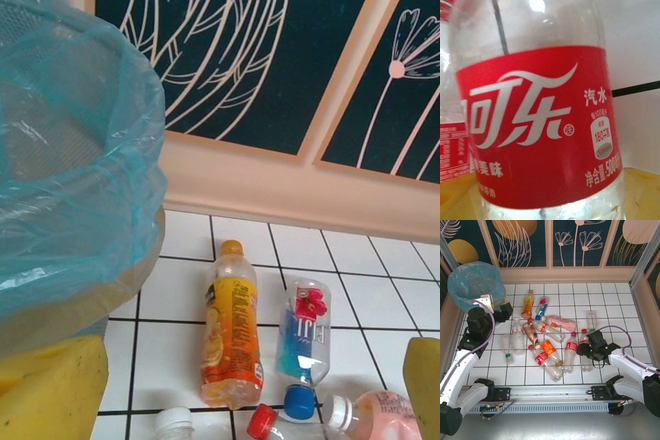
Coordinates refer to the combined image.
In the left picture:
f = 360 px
**Question:** Could you tell me the width of the blue-label bottle at (304, 343)?
**Answer:** I'd estimate 2.3 inches.

**Question:** The orange-label bottle at (231, 334) is how far from the camera?
**Answer:** Roughly 14.4 inches.

**Question:** Could you tell me the width of the orange-label bottle at (231, 334)?
**Answer:** 2.2 inches or so.

**Question:** Please estimate the real-world length of the blue-label bottle at (304, 343), taking its longest visible dimension.
**Answer:** 6.7 inches or so.

**Question:** Let me know the length of the orange-label bottle at (231, 334).
**Answer:** It's about 8.2 inches long.

**Question:** depth of the blue-label bottle at (304, 343)
**Answer:** About 15.5 inches.

